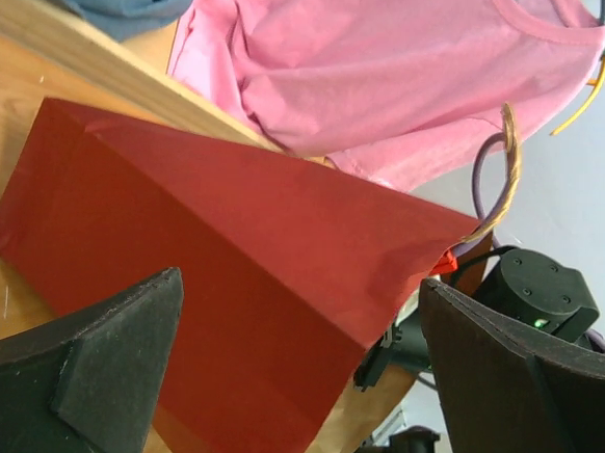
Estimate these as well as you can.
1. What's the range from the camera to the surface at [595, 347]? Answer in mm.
Around 338 mm.
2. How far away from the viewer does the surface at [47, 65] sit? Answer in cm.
Around 36.4 cm.
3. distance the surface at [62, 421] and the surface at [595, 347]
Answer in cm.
Around 39.8 cm.
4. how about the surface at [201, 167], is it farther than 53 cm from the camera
No.
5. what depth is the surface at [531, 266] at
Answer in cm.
Around 28.6 cm.
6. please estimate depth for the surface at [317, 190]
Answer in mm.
Around 267 mm.
